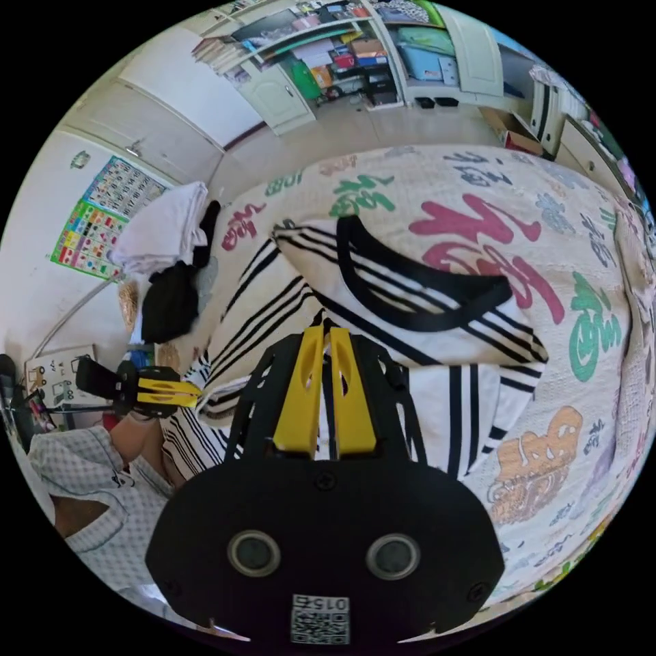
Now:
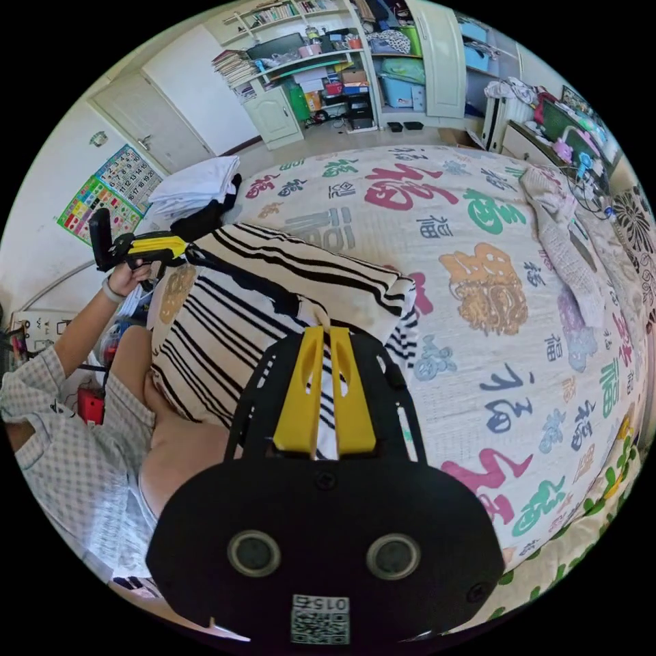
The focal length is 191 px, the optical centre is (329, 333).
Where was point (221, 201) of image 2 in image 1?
[189, 261]
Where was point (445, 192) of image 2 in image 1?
[547, 288]
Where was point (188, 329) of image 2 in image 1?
[187, 435]
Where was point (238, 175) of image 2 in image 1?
[213, 206]
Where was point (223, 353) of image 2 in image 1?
hidden
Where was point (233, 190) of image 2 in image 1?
[203, 240]
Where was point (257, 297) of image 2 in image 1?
hidden
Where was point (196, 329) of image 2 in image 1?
[195, 442]
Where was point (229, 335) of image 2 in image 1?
hidden
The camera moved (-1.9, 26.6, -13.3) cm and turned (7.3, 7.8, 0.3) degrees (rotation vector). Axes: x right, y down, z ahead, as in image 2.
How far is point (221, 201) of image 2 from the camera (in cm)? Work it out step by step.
Same point in image 1: (189, 261)
Lens distortion: too large to triangulate
Estimated depth ≈ 41.3 cm
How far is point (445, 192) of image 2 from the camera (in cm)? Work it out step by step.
Same point in image 1: (547, 288)
Lens distortion: too large to triangulate
Estimated depth ≈ 29.9 cm
